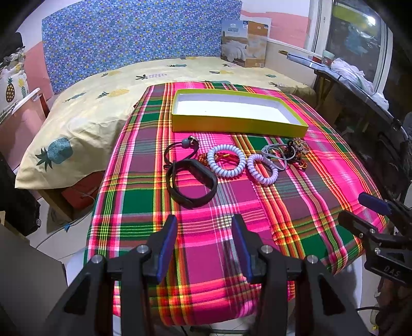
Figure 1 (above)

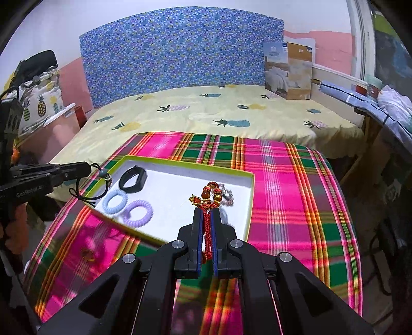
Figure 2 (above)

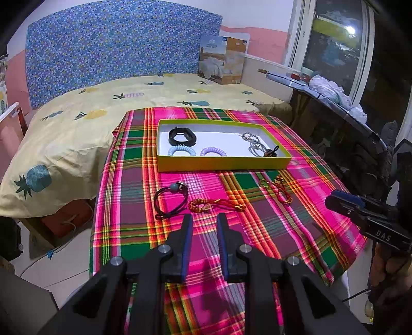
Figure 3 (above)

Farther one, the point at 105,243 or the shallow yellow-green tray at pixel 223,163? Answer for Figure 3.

shallow yellow-green tray at pixel 223,163

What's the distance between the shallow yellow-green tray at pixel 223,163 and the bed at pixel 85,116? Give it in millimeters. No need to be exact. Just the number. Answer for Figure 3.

697

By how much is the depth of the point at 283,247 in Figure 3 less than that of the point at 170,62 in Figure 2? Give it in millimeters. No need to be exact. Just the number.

926

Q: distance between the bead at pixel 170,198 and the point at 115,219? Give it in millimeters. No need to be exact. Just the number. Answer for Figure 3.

87

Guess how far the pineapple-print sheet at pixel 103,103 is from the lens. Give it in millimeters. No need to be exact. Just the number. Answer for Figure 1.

514

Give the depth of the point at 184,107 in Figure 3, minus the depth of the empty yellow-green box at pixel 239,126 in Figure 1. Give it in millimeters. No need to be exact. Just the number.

230

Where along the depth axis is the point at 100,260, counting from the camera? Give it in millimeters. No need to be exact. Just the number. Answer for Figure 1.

62

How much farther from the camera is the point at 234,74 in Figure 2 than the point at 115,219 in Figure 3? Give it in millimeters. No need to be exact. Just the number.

1090

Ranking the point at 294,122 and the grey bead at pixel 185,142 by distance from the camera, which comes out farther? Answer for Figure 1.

point at 294,122

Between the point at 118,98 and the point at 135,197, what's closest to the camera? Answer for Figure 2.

point at 135,197

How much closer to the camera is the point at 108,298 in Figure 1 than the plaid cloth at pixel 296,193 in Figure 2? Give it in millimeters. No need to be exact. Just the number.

212

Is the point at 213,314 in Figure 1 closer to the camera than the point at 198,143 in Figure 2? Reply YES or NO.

YES

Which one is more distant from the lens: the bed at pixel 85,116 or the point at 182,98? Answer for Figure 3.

point at 182,98

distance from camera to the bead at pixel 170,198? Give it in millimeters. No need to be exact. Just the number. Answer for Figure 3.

229

